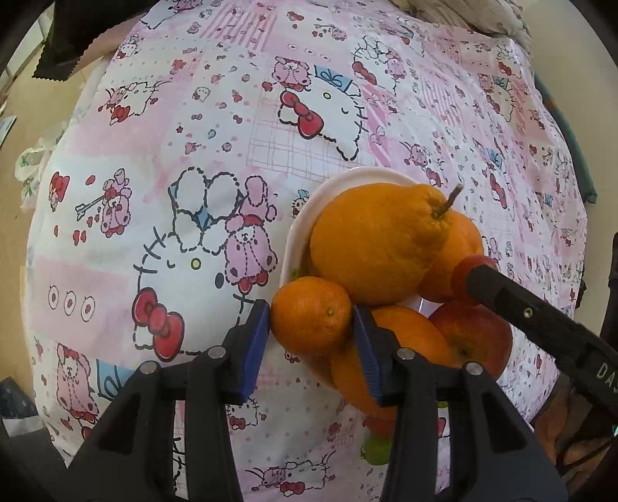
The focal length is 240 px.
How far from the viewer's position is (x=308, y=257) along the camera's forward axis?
0.533ft

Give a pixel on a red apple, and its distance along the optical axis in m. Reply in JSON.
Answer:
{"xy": [475, 340], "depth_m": 0.124}

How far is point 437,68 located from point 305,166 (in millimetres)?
415

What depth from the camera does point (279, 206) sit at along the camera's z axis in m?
0.175

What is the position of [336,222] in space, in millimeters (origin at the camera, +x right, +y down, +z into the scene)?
(15, -14, 133)

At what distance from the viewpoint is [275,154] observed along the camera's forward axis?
0.182 meters

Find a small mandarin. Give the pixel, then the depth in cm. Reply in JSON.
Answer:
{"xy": [311, 321], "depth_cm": 11.0}

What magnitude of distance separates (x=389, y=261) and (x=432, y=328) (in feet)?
0.160

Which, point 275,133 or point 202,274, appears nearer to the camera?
point 202,274

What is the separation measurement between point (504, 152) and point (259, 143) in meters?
0.517

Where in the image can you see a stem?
(454,195)

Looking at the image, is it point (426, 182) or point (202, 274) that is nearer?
point (202, 274)

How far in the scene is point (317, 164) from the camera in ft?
0.637

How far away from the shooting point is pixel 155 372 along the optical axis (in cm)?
6.2

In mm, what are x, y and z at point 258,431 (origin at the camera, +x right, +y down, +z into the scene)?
(-38, 136, 134)

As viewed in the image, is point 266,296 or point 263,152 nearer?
point 266,296

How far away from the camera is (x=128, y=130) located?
137 mm

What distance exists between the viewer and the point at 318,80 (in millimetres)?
220

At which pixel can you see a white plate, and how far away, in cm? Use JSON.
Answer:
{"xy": [332, 185], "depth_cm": 17.4}

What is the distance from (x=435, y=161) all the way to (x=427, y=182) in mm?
46

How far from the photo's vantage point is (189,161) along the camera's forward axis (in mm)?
154
